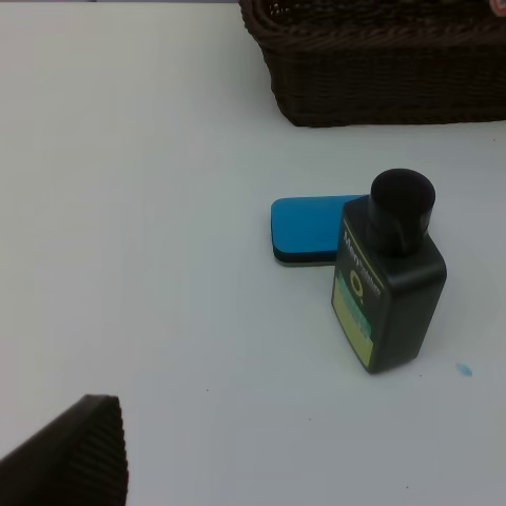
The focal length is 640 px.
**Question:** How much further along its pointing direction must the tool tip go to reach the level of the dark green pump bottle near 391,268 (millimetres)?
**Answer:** 194 mm.

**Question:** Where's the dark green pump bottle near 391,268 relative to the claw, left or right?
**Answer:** Right.

